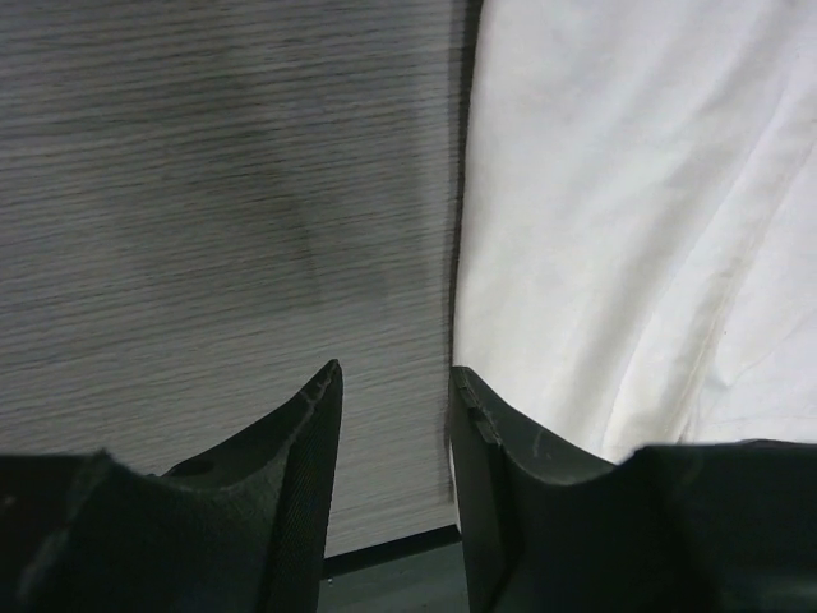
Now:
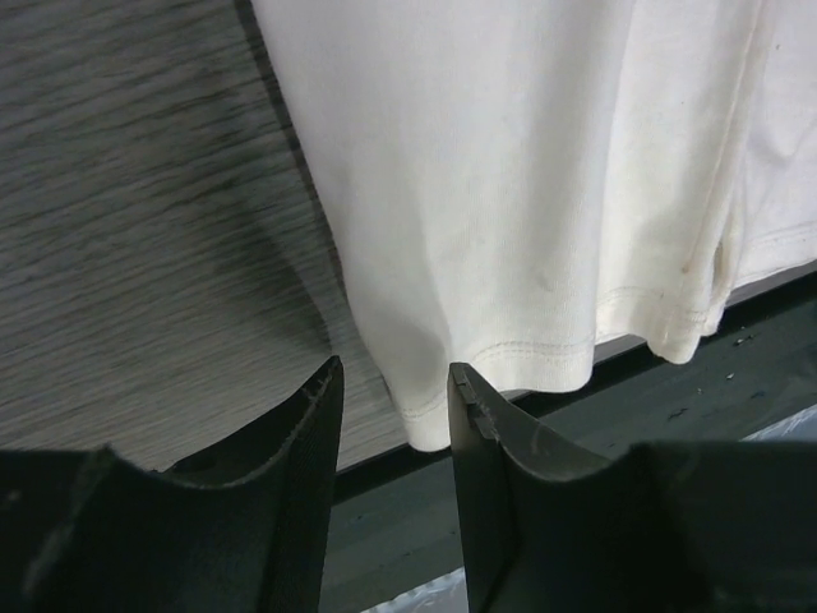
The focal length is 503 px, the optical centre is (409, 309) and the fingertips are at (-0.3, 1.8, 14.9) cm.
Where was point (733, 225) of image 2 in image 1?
[689, 426]
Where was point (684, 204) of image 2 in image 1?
[661, 411]
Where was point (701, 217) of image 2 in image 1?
[670, 421]
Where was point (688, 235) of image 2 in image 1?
[661, 428]
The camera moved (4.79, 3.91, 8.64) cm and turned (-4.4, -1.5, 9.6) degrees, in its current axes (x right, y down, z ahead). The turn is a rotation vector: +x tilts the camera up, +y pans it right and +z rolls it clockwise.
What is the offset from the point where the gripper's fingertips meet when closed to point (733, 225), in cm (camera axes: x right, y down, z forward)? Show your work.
In image 1: (689, 426)
Lens distortion: small
Corrected for the turn = (689, 426) rotated by (4.4, 1.5, -9.6) degrees = (716, 338)
Disparity in y = 338 − 225 = 113 px
Pixels from centre = 338 − 309 = 29 px
Depth = (focal length × move down − pixels from centre × move ahead) / disparity = (503 × 3.91 − 29 × 8.64) / 113 = (1966.73 − 250.56) / 113 = 1716.17 / 113 = 15.2 cm
Right of the camera = (x − centre x) × depth / focal length = (733 − 409) × 15.2 / 503 = 9.8 cm
Down from the camera = (y − centre y) × depth / focal length = (225 − 309) × 15.2 / 503 = -2.5 cm
From the fingertips = (right, down, depth) − fingertips = (9.8, -2.5, 15.2) − (-0.3, 1.8, 14.9) = (10.1, -4.3, 0.3) cm
If I closed now, would that point be between the fingertips? no
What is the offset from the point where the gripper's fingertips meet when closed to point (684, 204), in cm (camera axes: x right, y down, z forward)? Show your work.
In image 1: (661, 411)
Lens distortion: small
Corrected for the turn = (661, 411) rotated by (4.4, 1.5, -9.6) degrees = (686, 328)
Disparity in y = 328 − 204 = 124 px
Pixels from centre = 328 − 309 = 19 px
Depth = (focal length × move down − pixels from centre × move ahead) / disparity = (503 × 3.91 − 19 × 8.64) / 124 = (1966.73 − 164.16) / 124 = 1802.57 / 124 = 14.5 cm
Right of the camera = (x − centre x) × depth / focal length = (684 − 409) × 14.5 / 503 = 7.9 cm
Down from the camera = (y − centre y) × depth / focal length = (204 − 309) × 14.5 / 503 = -3.0 cm
From the fingertips = (right, down, depth) − fingertips = (7.9, -3.0, 14.5) − (-0.3, 1.8, 14.9) = (8.2, -4.8, -0.4) cm
If I closed now, would that point be between the fingertips? no
